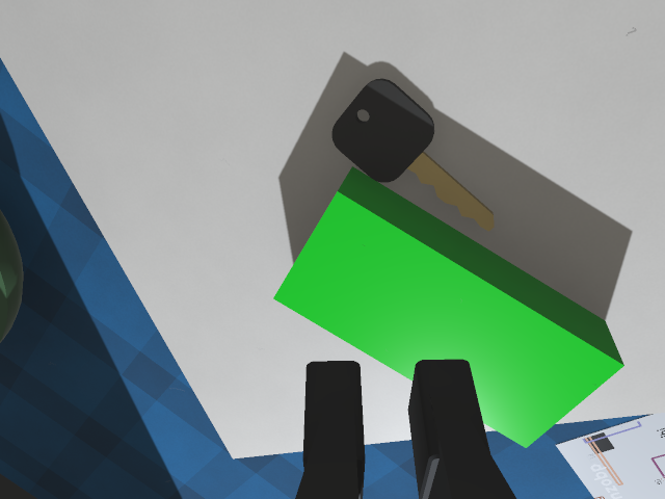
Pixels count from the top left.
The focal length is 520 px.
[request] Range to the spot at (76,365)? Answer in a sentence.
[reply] It's roughly 23.1 cm from the lens.
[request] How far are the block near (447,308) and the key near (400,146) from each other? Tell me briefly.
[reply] Roughly 4.9 cm in a straight line.
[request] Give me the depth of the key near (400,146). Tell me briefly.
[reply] Approximately 15.1 cm.
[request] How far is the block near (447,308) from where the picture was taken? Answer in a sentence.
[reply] The camera is 14.9 cm from the block near (447,308).
